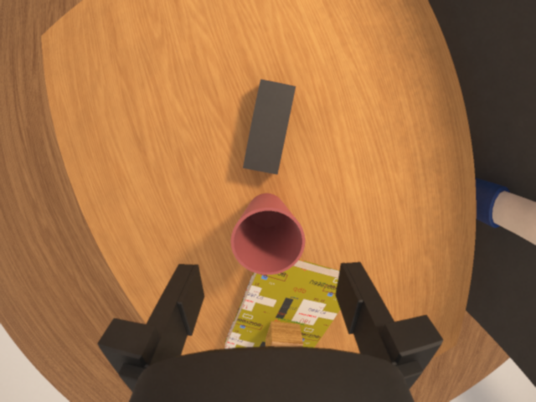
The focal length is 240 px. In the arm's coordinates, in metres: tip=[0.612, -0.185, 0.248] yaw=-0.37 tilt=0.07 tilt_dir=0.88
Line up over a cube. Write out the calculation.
Cube: pixel (284, 335)
Where the gripper would land: (266, 204)
Offset right in the picture ≈ 0.024 m
Offset up in the picture ≈ -0.217 m
Picture right, in the arm's axes = (cos(yaw), sin(yaw)) = (cos(-0.37), sin(-0.37)) = (0.932, -0.362)
Picture up, in the arm's axes = (-sin(yaw), cos(yaw)) = (0.362, 0.932)
Move = offset right * picture right + offset up * picture up = 0.024 * (0.932, -0.362) + (-0.217) * (0.362, 0.932) = (-0.056, -0.211) m
Target = tip + move = (0.612, -0.185) + (-0.056, -0.211) = (0.556, -0.396) m
Length of the move = sqrt((-0.056)^2 + (-0.211)^2) = 0.218 m
Lined up before moving (within 0.02 m)? 0.218 >= 0.02, so no
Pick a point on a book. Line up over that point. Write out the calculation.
Book: pixel (286, 304)
Where the gripper would land: (266, 204)
Offset right in the picture ≈ 0.030 m
Offset up in the picture ≈ -0.177 m
Picture right, in the arm's axes = (cos(yaw), sin(yaw)) = (cos(-0.37), sin(-0.37)) = (0.932, -0.362)
Picture up, in the arm's axes = (-sin(yaw), cos(yaw)) = (0.362, 0.932)
Move = offset right * picture right + offset up * picture up = 0.030 * (0.932, -0.362) + (-0.177) * (0.362, 0.932) = (-0.036, -0.176) m
Target = tip + move = (0.612, -0.185) + (-0.036, -0.176) = (0.576, -0.361) m
Length of the move = sqrt((-0.036)^2 + (-0.176)^2) = 0.180 m
Lined up before moving (within 0.02 m)? 0.180 >= 0.02, so no
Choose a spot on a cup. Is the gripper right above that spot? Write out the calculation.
Cup: pixel (267, 236)
Where the gripper would land: (266, 204)
Offset right in the picture ≈ 0.002 m
Offset up in the picture ≈ -0.057 m
Picture right, in the arm's axes = (cos(yaw), sin(yaw)) = (cos(-0.37), sin(-0.37)) = (0.932, -0.362)
Picture up, in the arm's axes = (-sin(yaw), cos(yaw)) = (0.362, 0.932)
Move = offset right * picture right + offset up * picture up = 0.002 * (0.932, -0.362) + (-0.057) * (0.362, 0.932) = (-0.019, -0.054) m
Target = tip + move = (0.612, -0.185) + (-0.019, -0.054) = (0.593, -0.239) m
Length of the move = sqrt((-0.019)^2 + (-0.054)^2) = 0.057 m
Lined up (within 0.02 m)? 0.057 >= 0.02, so no
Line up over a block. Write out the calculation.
Block: pixel (269, 126)
Where the gripper would land: (266, 204)
Offset right in the picture ≈ 0.007 m
Offset up in the picture ≈ 0.085 m
Picture right, in the arm's axes = (cos(yaw), sin(yaw)) = (cos(-0.37), sin(-0.37)) = (0.932, -0.362)
Picture up, in the arm's axes = (-sin(yaw), cos(yaw)) = (0.362, 0.932)
Move = offset right * picture right + offset up * picture up = 0.007 * (0.932, -0.362) + 0.085 * (0.362, 0.932) = (0.037, 0.077) m
Target = tip + move = (0.612, -0.185) + (0.037, 0.077) = (0.649, -0.108) m
Length of the move = sqrt(0.037^2 + 0.077^2) = 0.085 m
Lined up before moving (within 0.02 m)? 0.085 >= 0.02, so no
